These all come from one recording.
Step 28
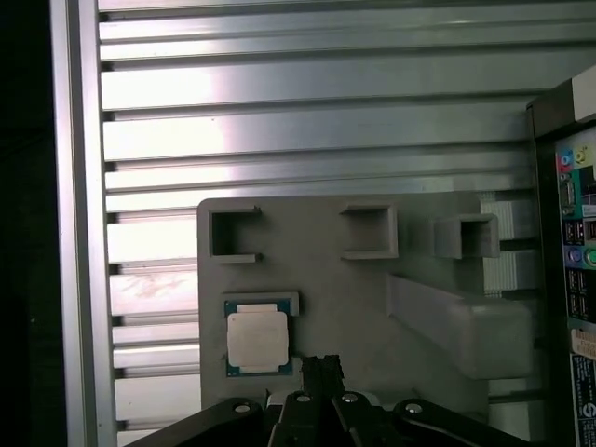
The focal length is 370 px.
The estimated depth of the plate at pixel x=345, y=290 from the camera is 11.0 inches.
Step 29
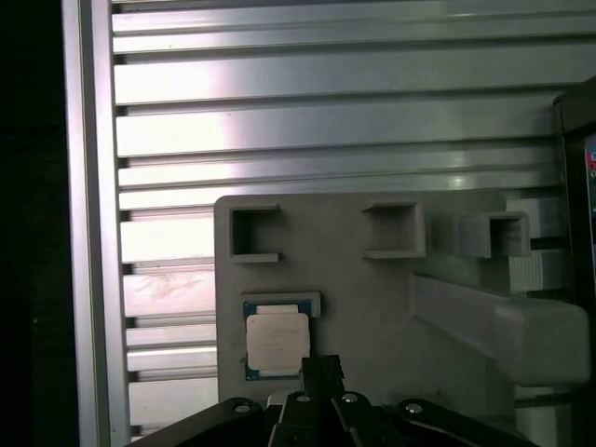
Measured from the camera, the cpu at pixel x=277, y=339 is 9.9 inches away.
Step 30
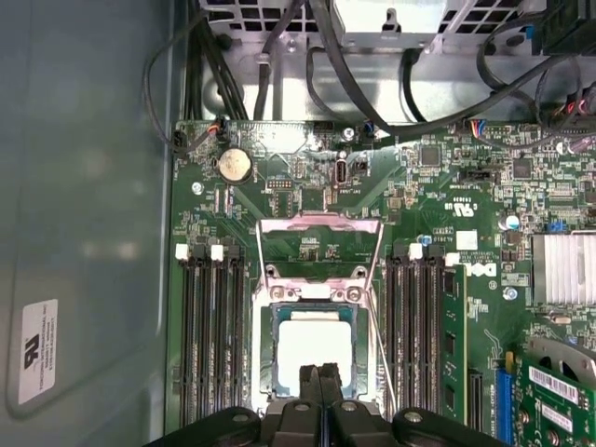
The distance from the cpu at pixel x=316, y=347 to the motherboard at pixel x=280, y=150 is 4.9 inches.
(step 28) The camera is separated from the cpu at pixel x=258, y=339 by 10.3 inches.
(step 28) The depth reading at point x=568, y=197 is 10.3 inches.
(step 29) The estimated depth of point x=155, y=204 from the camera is 10.9 inches.
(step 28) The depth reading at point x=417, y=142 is 11.4 inches.
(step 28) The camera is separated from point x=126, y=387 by 11.0 inches.
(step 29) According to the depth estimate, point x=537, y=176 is 11.1 inches from the camera.
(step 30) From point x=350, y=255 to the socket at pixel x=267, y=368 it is 3.4 inches.
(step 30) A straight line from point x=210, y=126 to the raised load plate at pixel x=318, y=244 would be 3.8 inches long.
